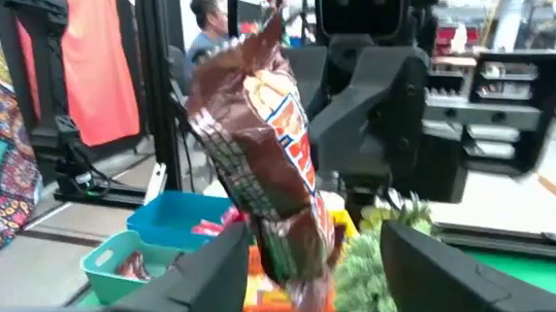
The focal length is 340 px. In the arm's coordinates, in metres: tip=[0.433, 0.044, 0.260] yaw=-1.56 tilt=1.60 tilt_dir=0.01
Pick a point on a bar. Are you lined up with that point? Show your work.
Bar: pixel (265, 154)
Spot straight below the gripper: (312, 239)
Gap right in the picture ≈ -0.015 m
Gap up in the picture ≈ -0.009 m, after correcting for the viewing angle (in raw pixels, the point is above the landing spot)
Picture right, in the arm's axes = (cos(yaw), sin(yaw)) = (cos(-1.56), sin(-1.56)) = (0.011, -1.000)
Picture up, in the arm's axes = (-sin(yaw), cos(yaw)) = (1.000, 0.011)
Move = gap right · picture right + gap up · picture up = -0.015 · (0.011, -1.000) + (-0.009) · (1.000, 0.011) = (-0.009, 0.015) m
New position = tip + move = (0.433, 0.044) + (-0.009, 0.015) = (0.424, 0.059) m
Length of the move = √((-0.009)² + 0.015²) = 0.017 m
Lined up (within 0.02 m)? 0.017 < 0.02, so yes
